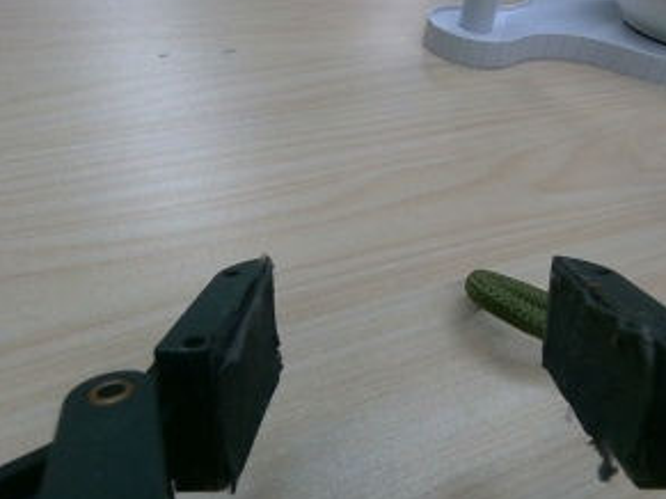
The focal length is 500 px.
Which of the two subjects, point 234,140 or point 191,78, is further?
point 191,78

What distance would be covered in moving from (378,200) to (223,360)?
0.437 feet

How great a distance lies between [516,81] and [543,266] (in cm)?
15.3

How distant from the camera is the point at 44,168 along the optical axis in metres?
0.204

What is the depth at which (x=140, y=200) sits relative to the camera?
19.1cm

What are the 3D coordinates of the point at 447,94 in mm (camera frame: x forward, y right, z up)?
(265, 62, 83)

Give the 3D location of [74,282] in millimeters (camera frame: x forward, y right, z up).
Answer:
(160, -80, -10)

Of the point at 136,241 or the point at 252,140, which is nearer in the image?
the point at 136,241

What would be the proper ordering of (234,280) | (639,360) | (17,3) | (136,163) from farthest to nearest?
1. (17,3)
2. (136,163)
3. (234,280)
4. (639,360)

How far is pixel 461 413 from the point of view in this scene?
13.1cm

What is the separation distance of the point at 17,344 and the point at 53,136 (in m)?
0.111

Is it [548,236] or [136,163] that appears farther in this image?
[136,163]

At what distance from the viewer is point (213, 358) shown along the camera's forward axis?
0.230 ft

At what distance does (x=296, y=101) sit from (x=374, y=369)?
15.8 centimetres

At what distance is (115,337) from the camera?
14.6 centimetres

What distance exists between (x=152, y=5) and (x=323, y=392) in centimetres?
31.4

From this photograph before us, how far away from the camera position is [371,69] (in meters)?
0.283

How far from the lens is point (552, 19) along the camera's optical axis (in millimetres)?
310

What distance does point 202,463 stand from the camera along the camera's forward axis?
7.2cm

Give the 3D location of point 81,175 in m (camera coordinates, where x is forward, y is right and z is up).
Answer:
(0.201, -0.097, 0.029)

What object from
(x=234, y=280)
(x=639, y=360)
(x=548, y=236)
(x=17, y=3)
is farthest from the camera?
(x=17, y=3)

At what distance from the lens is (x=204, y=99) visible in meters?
0.249
